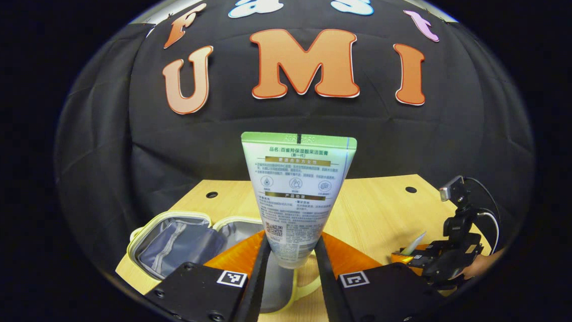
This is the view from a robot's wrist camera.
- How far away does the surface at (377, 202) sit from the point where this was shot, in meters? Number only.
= 0.496
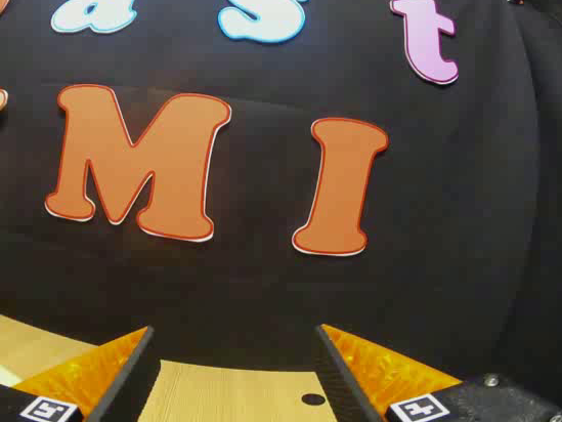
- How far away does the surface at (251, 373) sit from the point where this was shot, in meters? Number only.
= 0.725
